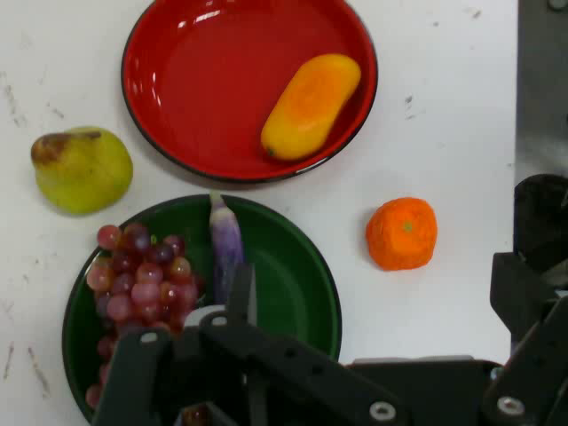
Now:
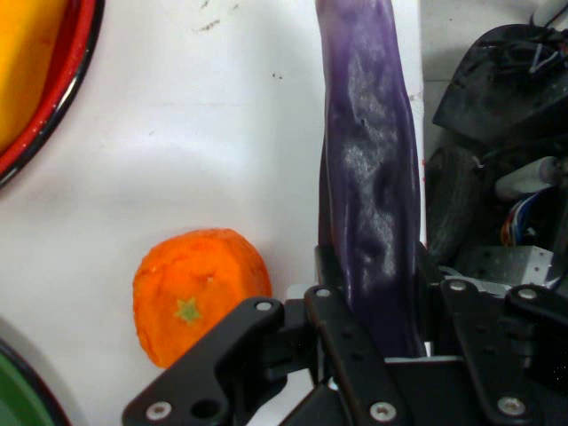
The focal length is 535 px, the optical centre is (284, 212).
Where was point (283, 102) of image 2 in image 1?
[444, 157]
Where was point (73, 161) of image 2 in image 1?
[336, 166]
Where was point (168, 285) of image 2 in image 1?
[399, 214]
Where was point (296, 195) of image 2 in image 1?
[446, 202]
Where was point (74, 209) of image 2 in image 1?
[333, 188]
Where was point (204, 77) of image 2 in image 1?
[405, 139]
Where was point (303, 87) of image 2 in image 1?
[454, 152]
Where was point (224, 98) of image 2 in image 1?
[414, 151]
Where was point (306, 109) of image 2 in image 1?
[455, 163]
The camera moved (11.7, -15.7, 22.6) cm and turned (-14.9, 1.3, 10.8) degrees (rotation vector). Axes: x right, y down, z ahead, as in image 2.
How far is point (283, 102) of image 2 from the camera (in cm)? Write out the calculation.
Same point in image 1: (444, 157)
Lens distortion: small
Without the rotation = (444, 157) rotated by (14.9, -1.3, -10.8) degrees = (414, -20)
Parallax in x = 414 - 283 = 131 px
Pixels from centre = 414 - 284 = 130 px
Depth = (focal length · move right - pixels from centre · move ahead) / parallax = (535 · 11.7 - 130 · 22.6) / 131 = (6259.5 - 2938) / 131 = 3321.5 / 131 = 25.4 cm
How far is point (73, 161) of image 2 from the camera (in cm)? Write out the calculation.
Same point in image 1: (336, 166)
Lens distortion: small
Without the rotation = (336, 166) rotated by (14.9, -1.3, -10.8) degrees = (303, 12)
Parallax in x = 303 - 73 = 230 px
Pixels from centre = 303 - 284 = 19 px
Depth = (focal length · move right - pixels from centre · move ahead) / parallax = (535 · 11.7 - 19 · 22.6) / 230 = (6259.5 - 429.4) / 230 = 5830.1 / 230 = 25.3 cm
